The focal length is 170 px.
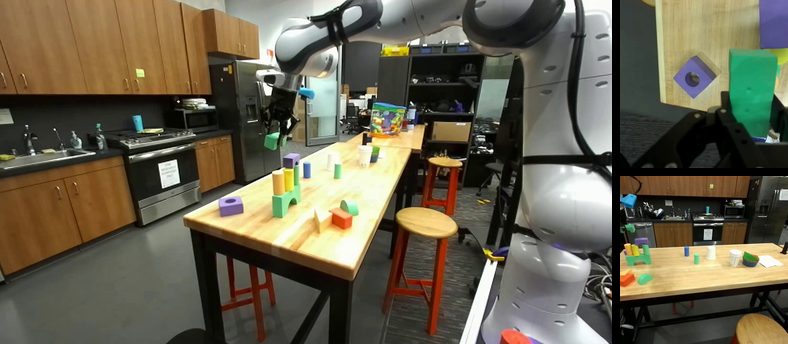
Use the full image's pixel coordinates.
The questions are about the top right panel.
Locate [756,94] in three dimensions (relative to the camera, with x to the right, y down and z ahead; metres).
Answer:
(0.045, 0.009, 0.143)

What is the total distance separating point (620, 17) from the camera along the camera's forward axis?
1.68 metres

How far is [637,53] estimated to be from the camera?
5.700 ft

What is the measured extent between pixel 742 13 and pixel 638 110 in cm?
186.4

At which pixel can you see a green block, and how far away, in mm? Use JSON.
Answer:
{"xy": [753, 88], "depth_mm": 142}

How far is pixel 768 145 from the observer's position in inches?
3.59

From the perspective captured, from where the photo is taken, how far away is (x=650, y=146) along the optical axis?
2092mm

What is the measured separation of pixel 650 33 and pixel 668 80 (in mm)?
1269

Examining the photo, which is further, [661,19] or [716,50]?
[661,19]

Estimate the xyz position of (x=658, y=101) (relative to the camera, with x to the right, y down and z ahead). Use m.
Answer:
(-0.470, 0.190, 1.837)

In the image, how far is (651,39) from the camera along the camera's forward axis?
1.63 meters

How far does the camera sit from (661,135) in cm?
198.0

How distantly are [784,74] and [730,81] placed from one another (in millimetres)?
286

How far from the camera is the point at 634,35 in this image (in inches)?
66.32

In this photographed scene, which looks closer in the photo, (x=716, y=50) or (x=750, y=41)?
(x=750, y=41)

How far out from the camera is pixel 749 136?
3.50 inches

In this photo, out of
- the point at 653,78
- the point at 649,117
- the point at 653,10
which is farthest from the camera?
the point at 649,117

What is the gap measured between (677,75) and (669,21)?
0.14 meters
